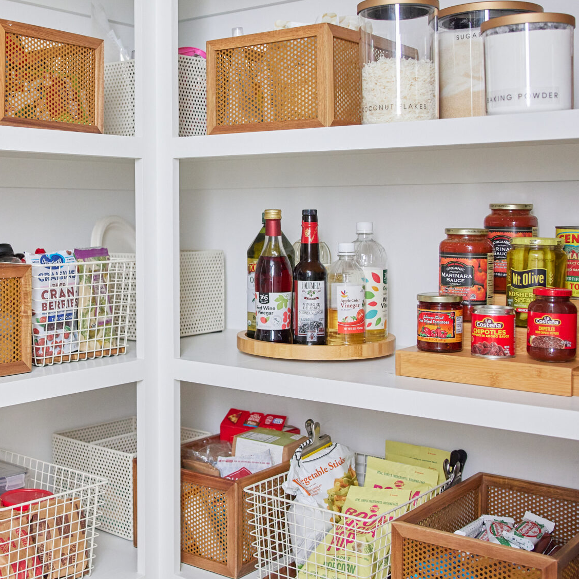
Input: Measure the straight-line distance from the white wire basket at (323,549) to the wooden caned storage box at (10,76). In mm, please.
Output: Approx. 831 mm.
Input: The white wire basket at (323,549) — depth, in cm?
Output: Approx. 163.7 cm.
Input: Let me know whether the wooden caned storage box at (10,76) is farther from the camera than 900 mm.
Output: Yes.
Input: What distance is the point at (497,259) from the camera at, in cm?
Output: Approx. 163.8 cm.
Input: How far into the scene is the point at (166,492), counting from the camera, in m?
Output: Approx. 1.761 m.
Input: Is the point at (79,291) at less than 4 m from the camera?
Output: Yes.
